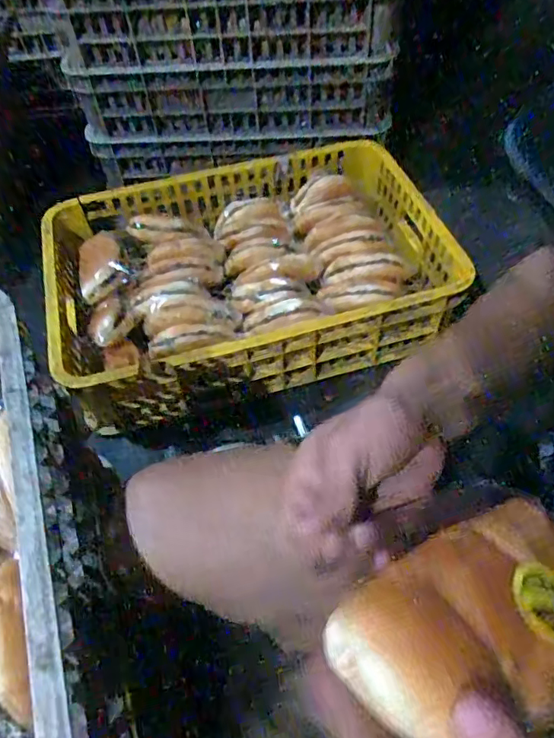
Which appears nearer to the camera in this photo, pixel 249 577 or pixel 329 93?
pixel 249 577

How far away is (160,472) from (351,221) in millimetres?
716

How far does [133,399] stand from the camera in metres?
0.80

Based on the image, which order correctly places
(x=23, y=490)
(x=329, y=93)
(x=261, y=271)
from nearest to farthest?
(x=23, y=490)
(x=261, y=271)
(x=329, y=93)

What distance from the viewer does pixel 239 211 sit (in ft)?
3.53

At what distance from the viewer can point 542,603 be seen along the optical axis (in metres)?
0.23

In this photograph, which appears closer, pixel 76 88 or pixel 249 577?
pixel 249 577

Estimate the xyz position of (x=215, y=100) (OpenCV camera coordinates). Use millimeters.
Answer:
(-120, -525, 1080)

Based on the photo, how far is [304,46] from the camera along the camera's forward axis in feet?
3.31

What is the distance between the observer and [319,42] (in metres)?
1.01

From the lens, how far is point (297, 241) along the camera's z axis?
1015mm

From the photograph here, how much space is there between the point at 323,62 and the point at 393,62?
0.13m

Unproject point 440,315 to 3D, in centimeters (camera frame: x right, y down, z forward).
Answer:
(24.8, -8.2, 84.1)

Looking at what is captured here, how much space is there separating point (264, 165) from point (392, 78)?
0.28 m

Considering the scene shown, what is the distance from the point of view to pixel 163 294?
91.2cm

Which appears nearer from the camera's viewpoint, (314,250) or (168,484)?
(168,484)

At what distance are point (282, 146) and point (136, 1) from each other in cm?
36.1

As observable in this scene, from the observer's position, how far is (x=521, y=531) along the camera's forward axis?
272mm

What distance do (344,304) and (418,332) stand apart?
0.412 ft

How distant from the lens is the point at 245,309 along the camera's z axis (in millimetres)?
903

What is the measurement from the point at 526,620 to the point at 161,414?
26.79 inches

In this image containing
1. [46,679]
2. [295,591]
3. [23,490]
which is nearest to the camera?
[46,679]

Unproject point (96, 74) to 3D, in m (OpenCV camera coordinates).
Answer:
(-0.333, -0.542, 1.020)
